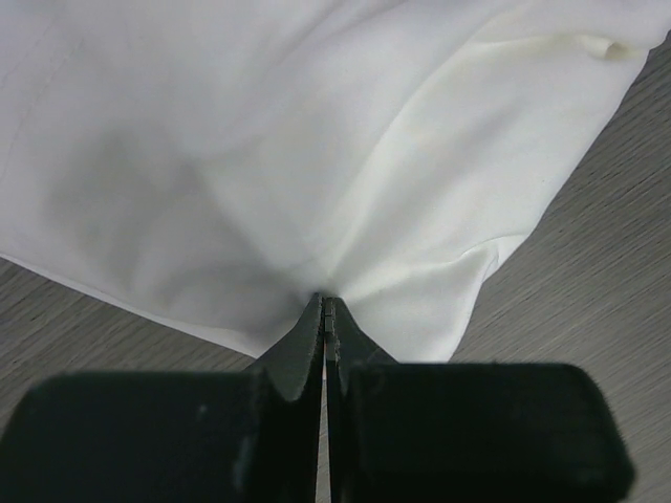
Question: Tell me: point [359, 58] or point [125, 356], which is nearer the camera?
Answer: point [359, 58]

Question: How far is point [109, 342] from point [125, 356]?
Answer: roughly 0.8 cm

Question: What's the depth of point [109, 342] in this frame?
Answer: roughly 14.7 cm

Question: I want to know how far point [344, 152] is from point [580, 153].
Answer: roughly 7.8 cm

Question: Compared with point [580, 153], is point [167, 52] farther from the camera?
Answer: no

